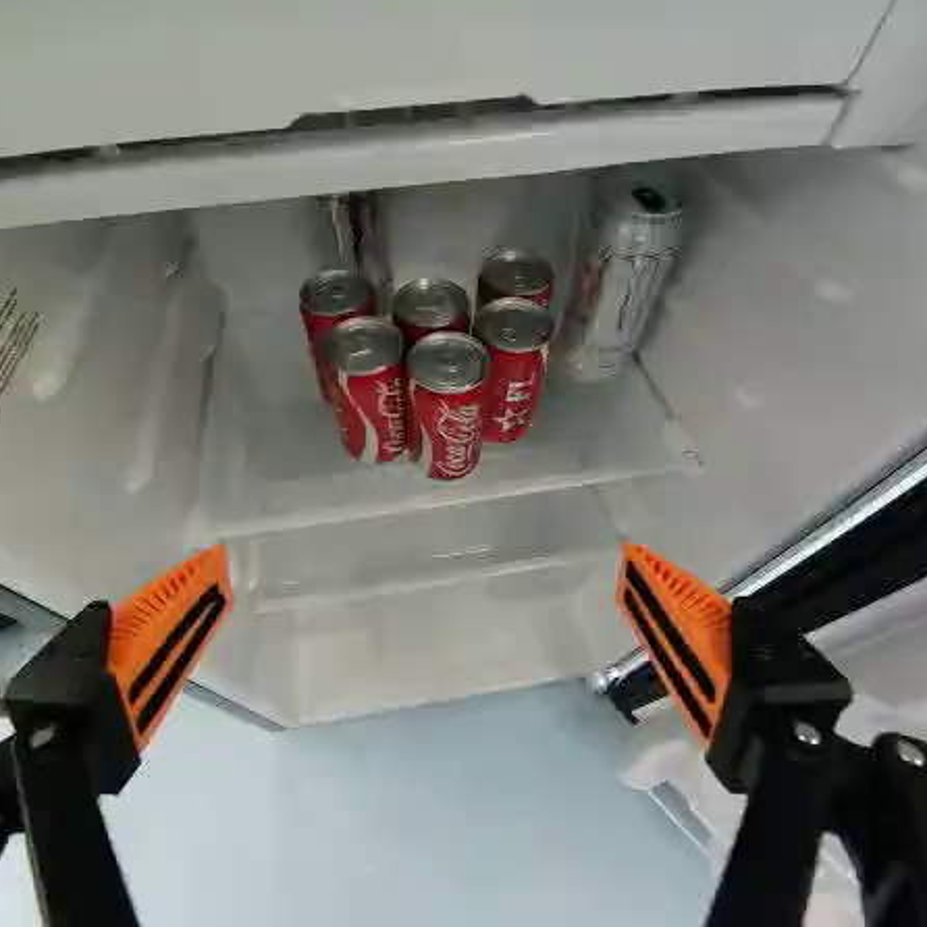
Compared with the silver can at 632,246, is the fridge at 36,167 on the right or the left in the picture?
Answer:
Left.
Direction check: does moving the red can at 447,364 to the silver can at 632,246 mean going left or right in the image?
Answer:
Right.
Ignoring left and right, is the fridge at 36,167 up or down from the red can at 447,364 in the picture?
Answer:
Up.
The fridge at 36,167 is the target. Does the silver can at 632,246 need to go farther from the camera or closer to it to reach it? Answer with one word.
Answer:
Closer.
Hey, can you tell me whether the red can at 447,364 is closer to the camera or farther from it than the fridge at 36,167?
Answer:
Farther.
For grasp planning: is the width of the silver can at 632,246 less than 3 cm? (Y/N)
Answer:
N.
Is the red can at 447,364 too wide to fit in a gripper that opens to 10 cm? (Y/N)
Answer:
N.
